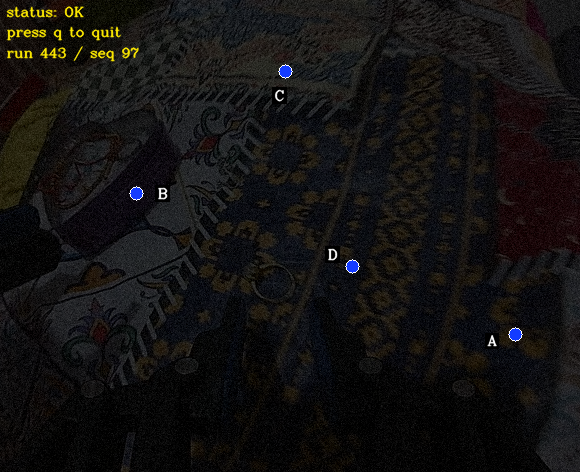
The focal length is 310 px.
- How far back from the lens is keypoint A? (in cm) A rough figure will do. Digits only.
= 9
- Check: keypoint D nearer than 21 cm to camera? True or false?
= True.
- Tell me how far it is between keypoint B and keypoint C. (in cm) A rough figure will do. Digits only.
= 13
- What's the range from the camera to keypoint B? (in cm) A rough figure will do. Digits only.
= 17
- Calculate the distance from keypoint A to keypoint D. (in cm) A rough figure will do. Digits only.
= 8
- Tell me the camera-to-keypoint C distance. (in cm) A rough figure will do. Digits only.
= 19
